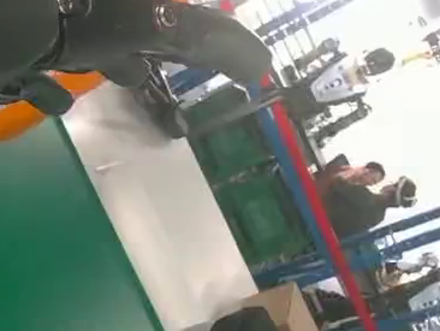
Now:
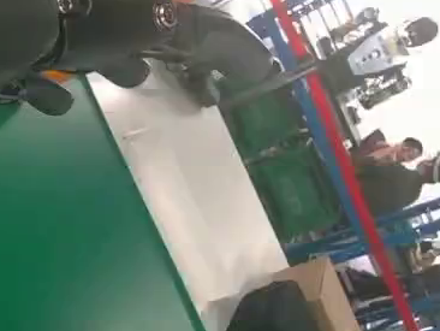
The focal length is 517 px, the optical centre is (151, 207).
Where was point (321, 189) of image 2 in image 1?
[288, 214]
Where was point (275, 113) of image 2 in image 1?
[243, 141]
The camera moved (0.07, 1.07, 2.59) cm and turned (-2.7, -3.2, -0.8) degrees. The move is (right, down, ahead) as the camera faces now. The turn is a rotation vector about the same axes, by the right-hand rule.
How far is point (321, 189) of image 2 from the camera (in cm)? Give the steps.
Same point in image 1: (288, 214)
Lens distortion: small
Corrected for the turn = (288, 214) rotated by (2.7, 3.2, 0.8) degrees = (320, 192)
Parallax in y = 192 - 189 = 3 px, too small to triangulate
Depth by eye ~ 221.4 cm
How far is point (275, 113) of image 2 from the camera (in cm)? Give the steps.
Same point in image 1: (243, 141)
Lens distortion: small
Corrected for the turn = (243, 141) rotated by (2.7, 3.2, 0.8) degrees = (275, 117)
Parallax in y = 117 - 113 = 4 px, too small to triangulate
Depth by eye ~ 222.6 cm
